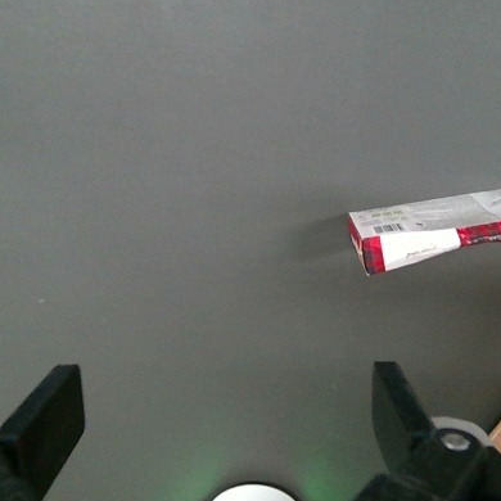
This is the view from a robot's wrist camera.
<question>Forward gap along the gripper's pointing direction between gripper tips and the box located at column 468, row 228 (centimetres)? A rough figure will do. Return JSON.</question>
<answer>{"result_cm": 31}</answer>
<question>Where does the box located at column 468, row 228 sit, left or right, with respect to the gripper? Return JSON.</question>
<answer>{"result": "right"}</answer>
